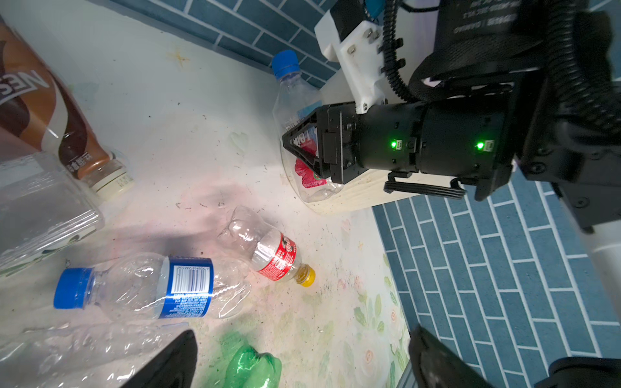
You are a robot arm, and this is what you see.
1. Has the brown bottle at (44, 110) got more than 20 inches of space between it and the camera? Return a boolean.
False
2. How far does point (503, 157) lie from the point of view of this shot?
Roughly 5.1 inches
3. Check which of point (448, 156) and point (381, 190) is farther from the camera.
Point (381, 190)
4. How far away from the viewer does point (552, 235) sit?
Roughly 17.8 inches
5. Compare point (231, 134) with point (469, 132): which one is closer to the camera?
Point (469, 132)
